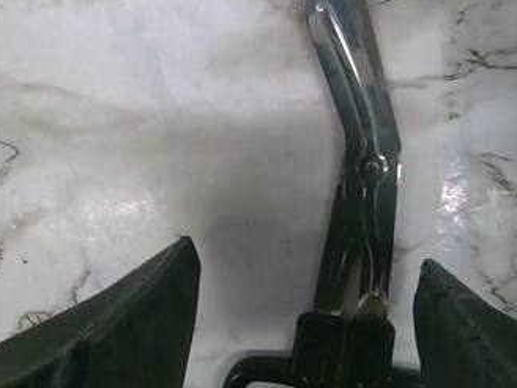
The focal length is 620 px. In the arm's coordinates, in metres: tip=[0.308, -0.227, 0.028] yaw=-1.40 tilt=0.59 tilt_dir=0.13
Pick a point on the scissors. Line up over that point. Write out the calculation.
Scissors: at (341, 354)
Spot straight below the gripper: (297, 252)
Error right in the picture ≈ 0.012 m
Error up in the picture ≈ -0.029 m
Picture right, in the arm's axes = (cos(yaw), sin(yaw)) = (cos(-1.40), sin(-1.40)) = (0.170, -0.985)
Picture up, in the arm's axes = (-sin(yaw), cos(yaw)) = (0.985, 0.170)
Move = error right * picture right + error up * picture up = 0.012 * (0.170, -0.985) + (-0.029) * (0.985, 0.170) = (-0.027, -0.017) m
Target = tip + move = (0.308, -0.227) + (-0.027, -0.017) = (0.281, -0.244) m
Length of the move = sqrt((-0.027)^2 + (-0.017)^2) = 0.032 m
Lined up before moving (within 0.02 m)? 0.032 >= 0.02, so no
